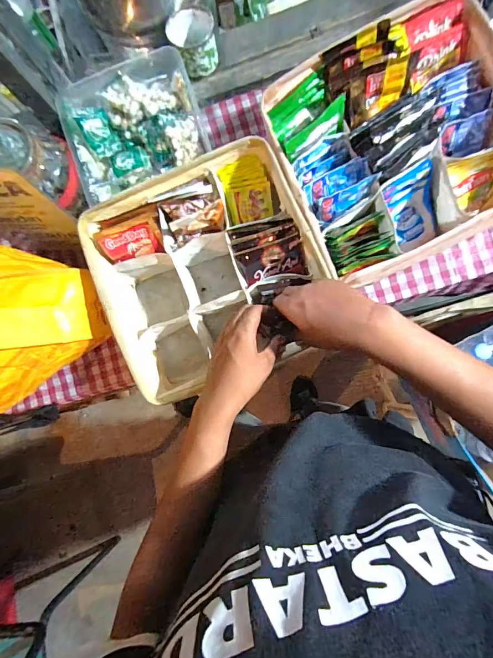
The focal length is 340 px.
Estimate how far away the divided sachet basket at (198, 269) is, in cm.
49.2
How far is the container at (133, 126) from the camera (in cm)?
52.4
